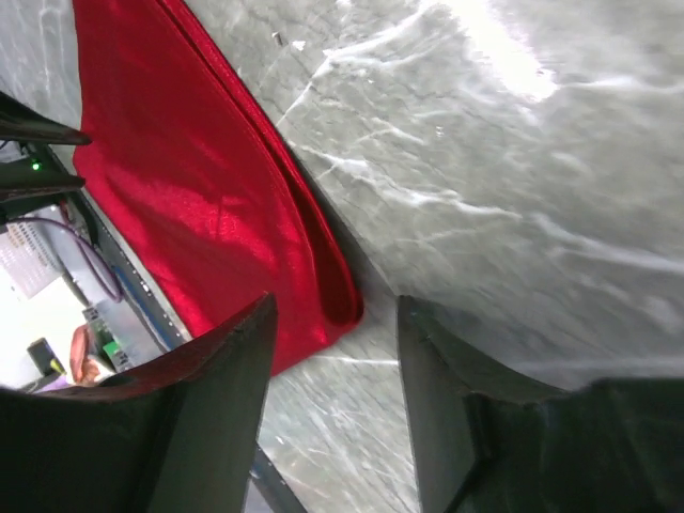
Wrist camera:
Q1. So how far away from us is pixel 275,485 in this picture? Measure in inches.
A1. Roughly 16.5 in

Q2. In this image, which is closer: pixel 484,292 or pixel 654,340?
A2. Pixel 654,340

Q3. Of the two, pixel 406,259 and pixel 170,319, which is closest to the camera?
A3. Pixel 406,259

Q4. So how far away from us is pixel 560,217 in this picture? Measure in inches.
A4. Roughly 3.8 in

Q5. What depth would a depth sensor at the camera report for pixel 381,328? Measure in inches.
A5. Roughly 6.6 in

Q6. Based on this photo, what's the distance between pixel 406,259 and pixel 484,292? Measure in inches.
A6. Roughly 1.1 in

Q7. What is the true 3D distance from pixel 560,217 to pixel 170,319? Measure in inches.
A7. Roughly 16.4 in

